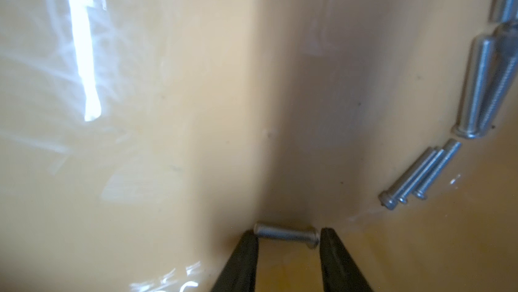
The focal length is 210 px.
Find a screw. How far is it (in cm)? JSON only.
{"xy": [451, 147], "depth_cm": 9.5}
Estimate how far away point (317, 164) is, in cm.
8.3
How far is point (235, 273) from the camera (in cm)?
6.8
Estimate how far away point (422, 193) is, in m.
0.101
